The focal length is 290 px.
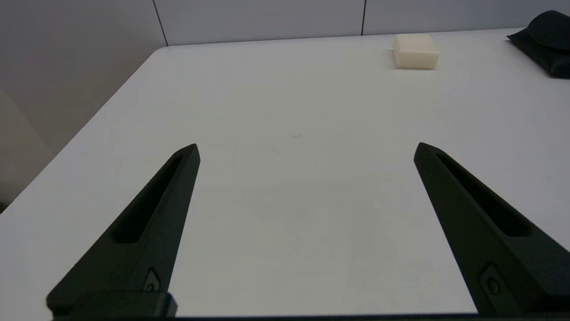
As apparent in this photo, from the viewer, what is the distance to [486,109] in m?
0.355

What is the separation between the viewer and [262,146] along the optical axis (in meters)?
0.324

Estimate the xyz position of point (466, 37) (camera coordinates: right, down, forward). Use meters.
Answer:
(0.335, -0.241, 0.540)

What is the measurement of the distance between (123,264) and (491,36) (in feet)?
2.246

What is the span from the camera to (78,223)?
25.4 cm

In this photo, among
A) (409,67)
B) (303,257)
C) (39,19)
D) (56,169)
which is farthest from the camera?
(39,19)

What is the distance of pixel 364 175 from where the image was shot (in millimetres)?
279

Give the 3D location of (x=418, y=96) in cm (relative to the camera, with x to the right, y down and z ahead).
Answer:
(17.5, -9.2, 38.7)

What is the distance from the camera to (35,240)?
0.243 metres

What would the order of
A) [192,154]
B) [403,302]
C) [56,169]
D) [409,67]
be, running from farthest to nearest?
1. [409,67]
2. [56,169]
3. [403,302]
4. [192,154]

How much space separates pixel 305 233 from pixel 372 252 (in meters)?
0.053

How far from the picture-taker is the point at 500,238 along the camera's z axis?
73 mm

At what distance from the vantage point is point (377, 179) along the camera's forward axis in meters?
0.275

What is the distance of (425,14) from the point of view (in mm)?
555

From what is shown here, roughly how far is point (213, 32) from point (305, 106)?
324 mm

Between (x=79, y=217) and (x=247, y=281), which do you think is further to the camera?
(x=79, y=217)

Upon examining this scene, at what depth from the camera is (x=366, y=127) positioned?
34.0 cm

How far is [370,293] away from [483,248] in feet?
0.432

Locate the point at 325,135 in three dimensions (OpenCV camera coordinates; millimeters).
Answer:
(42, -33, 332)

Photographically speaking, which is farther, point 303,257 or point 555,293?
point 303,257

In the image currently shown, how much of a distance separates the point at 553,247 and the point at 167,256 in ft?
0.334

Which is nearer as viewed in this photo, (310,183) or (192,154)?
(192,154)

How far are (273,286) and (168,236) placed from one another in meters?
0.136
